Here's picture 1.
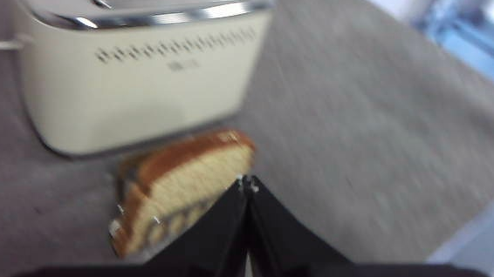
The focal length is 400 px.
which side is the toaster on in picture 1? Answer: left
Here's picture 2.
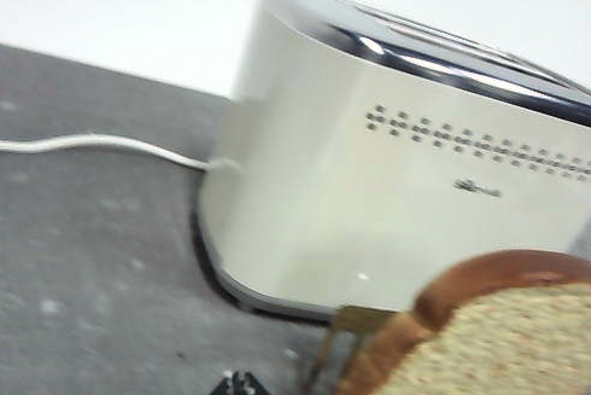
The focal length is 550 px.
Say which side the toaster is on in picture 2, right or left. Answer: right
